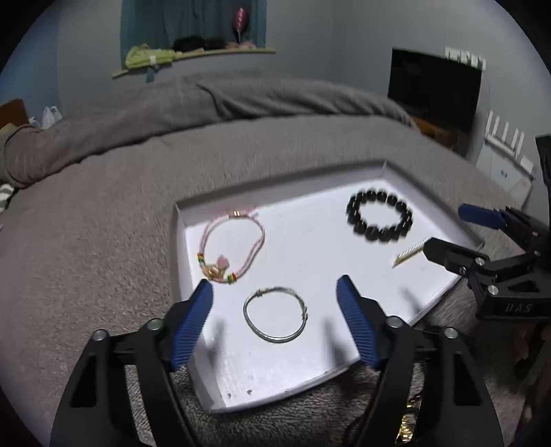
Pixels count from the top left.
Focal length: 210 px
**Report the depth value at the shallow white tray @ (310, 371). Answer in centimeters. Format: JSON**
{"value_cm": 11.6}

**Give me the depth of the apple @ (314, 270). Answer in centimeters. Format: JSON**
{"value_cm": null}

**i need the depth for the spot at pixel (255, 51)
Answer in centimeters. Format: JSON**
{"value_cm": 155.9}

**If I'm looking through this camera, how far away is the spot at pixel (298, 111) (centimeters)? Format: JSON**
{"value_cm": 56.6}

